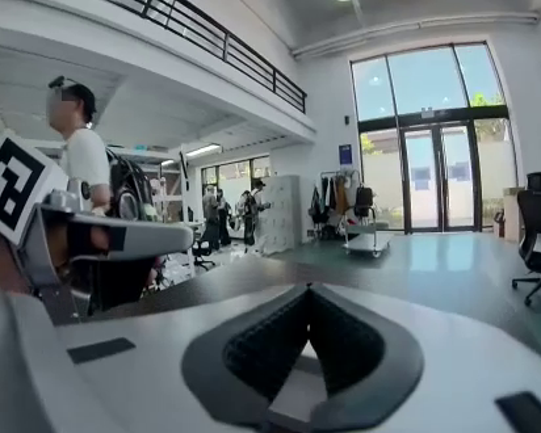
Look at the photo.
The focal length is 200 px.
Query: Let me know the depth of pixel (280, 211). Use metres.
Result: 4.823
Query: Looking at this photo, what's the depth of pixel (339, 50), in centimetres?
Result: 375.3
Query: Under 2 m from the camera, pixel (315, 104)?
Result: no
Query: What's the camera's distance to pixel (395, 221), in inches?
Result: 157.4
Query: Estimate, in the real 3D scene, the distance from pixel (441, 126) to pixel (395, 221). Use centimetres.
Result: 244.5
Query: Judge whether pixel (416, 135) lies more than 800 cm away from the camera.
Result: no
